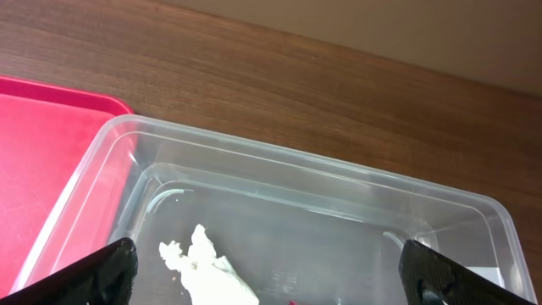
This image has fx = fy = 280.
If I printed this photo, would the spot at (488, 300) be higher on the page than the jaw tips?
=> No.
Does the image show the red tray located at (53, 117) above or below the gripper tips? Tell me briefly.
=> The red tray located at (53, 117) appears above the gripper tips in the image.
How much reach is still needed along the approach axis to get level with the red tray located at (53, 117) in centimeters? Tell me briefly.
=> Roughly 19.7 cm ahead of the tips.
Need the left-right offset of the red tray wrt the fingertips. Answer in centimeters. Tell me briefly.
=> Just about 22.4 cm to the left.
